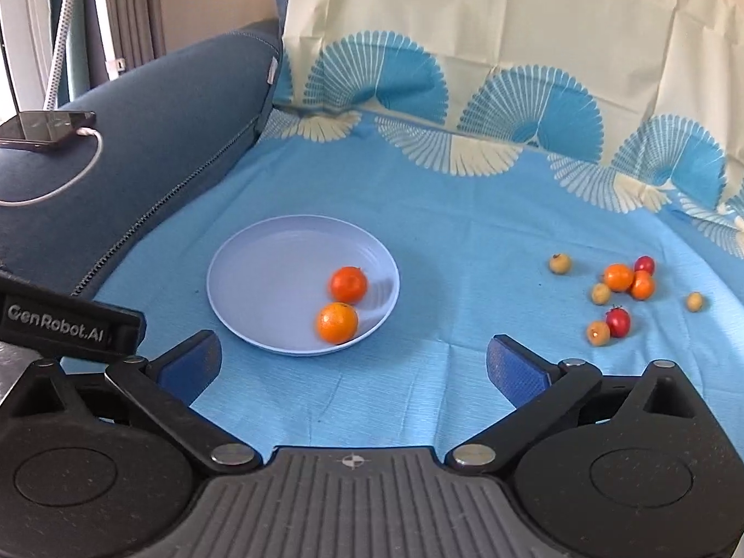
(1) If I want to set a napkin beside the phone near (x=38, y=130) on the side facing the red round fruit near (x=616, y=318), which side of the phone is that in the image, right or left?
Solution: right
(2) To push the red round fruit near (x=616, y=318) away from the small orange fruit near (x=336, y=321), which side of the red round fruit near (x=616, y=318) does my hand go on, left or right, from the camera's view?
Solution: left
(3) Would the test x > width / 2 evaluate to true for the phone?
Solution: no
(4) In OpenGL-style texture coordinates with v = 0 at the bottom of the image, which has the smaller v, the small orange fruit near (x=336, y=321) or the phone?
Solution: the small orange fruit
